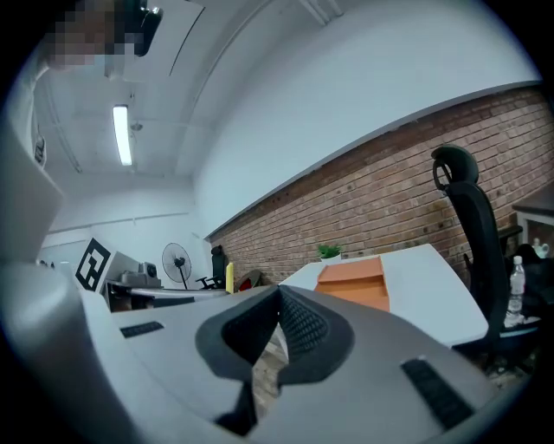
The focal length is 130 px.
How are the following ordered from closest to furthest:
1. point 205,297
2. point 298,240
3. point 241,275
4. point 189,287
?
point 205,297
point 298,240
point 241,275
point 189,287

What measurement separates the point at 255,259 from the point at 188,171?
3024 millimetres

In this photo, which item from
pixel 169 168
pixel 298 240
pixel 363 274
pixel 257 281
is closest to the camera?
pixel 363 274

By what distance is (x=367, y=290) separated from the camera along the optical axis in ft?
1.243

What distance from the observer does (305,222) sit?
1.150 meters

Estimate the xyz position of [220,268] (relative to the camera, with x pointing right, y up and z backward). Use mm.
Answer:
(-1098, -902, -2278)

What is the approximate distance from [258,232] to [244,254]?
0.523m

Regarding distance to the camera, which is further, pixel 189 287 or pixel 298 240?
pixel 189 287

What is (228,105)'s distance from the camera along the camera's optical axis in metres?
1.602

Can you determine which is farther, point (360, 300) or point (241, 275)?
point (241, 275)

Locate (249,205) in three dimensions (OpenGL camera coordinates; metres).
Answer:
(-0.328, 0.168, -1.471)

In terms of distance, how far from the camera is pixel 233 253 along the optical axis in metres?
2.161

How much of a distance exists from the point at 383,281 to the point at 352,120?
2.975ft

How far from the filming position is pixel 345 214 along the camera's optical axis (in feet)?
2.957

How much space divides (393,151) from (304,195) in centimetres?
75.2

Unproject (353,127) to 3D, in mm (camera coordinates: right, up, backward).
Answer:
(475, 591, -658)

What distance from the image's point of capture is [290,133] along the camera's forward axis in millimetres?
969

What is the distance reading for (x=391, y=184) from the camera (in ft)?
2.190

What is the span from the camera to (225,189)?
70.72 inches

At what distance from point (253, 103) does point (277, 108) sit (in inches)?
18.60

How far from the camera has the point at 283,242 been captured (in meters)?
1.347

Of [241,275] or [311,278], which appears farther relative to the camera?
[241,275]

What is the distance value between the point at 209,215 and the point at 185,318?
263.9 centimetres
